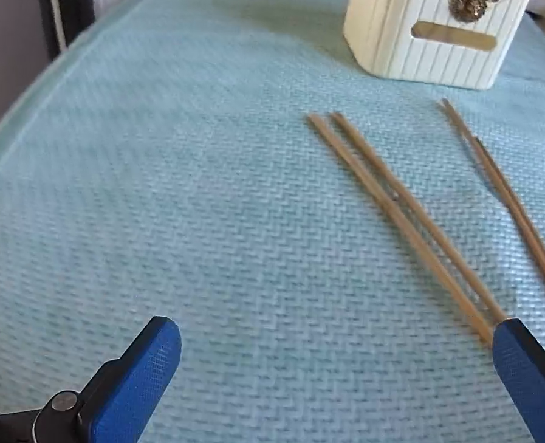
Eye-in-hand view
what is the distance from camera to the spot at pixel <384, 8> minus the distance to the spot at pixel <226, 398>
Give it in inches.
5.0
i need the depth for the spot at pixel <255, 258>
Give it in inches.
7.9
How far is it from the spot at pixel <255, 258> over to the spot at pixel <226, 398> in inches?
3.0
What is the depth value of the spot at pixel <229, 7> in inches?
16.8
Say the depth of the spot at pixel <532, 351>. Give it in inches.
3.0
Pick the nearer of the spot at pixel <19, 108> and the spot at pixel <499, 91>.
spot at pixel <19, 108>
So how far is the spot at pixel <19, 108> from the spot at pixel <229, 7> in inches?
11.3
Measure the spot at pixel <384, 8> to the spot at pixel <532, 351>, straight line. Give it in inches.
11.8
